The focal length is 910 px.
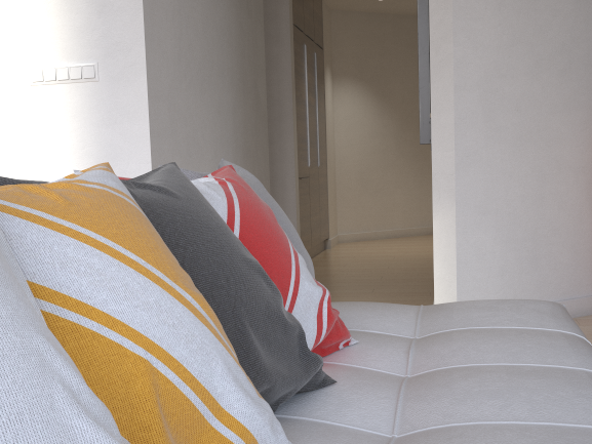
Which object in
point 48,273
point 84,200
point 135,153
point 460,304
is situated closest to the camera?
point 48,273

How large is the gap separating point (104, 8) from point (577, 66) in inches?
93.7

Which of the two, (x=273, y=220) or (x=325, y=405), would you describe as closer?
(x=325, y=405)

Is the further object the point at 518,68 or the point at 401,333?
the point at 518,68

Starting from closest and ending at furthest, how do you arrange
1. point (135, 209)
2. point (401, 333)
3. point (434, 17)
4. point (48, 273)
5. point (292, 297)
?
1. point (48, 273)
2. point (135, 209)
3. point (292, 297)
4. point (401, 333)
5. point (434, 17)

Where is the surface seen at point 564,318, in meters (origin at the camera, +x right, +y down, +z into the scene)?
(0.68, 0.24, 2.33)

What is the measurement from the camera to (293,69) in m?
7.49

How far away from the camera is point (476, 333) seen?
2051mm

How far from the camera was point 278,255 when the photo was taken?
69.3 inches

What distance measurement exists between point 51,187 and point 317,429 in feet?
1.79

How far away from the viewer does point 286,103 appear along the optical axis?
24.3ft

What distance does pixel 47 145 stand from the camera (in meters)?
3.95

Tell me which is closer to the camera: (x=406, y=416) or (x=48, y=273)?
(x=48, y=273)

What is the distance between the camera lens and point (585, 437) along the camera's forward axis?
1282 millimetres

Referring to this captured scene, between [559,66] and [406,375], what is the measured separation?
3.22 m

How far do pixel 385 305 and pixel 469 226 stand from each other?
1.89 metres

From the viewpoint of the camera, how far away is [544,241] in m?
4.63

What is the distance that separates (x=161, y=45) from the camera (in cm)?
407

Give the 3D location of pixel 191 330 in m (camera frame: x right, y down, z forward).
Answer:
(-0.12, 0.13, 1.05)

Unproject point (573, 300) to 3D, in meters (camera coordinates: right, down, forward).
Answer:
(1.42, 0.41, 4.75)

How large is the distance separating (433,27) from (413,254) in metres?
4.31

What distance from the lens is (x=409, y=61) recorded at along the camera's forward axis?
1056 centimetres

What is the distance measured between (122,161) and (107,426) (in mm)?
3218
